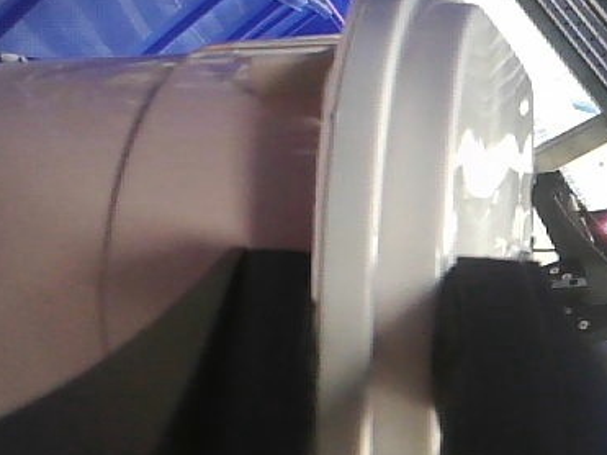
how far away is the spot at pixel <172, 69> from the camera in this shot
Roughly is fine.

6 inches

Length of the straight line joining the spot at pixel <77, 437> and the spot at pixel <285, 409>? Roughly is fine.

1 inch

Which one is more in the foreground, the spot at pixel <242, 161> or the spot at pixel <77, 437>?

the spot at pixel <77, 437>

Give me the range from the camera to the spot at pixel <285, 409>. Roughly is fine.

4 inches

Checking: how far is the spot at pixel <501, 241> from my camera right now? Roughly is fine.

5 inches

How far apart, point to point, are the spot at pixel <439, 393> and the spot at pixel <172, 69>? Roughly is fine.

3 inches

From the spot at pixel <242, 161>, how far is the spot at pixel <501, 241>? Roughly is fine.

2 inches

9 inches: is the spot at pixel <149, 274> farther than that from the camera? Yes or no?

no

